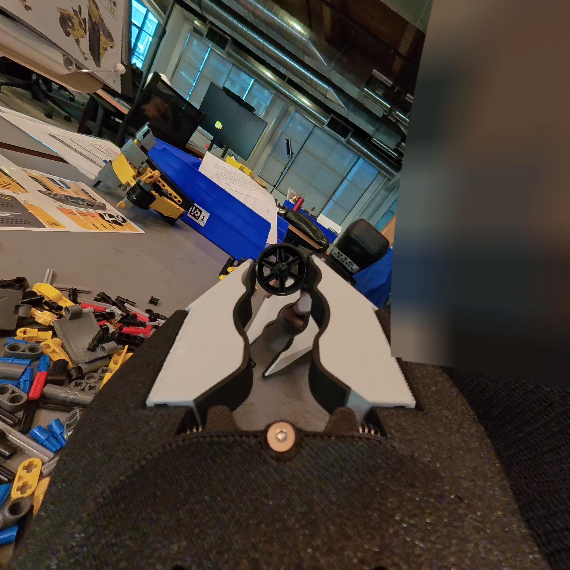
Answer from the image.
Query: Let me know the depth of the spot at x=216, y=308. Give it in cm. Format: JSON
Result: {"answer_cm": 9.4}
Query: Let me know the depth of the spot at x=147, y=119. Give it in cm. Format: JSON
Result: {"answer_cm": 170.5}
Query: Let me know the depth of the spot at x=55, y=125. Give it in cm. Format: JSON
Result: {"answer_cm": 262.9}
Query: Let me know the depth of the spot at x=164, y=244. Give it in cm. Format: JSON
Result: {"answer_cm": 36.0}
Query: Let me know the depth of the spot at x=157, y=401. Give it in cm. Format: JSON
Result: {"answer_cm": 6.3}
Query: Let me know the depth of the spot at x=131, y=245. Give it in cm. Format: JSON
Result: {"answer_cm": 30.5}
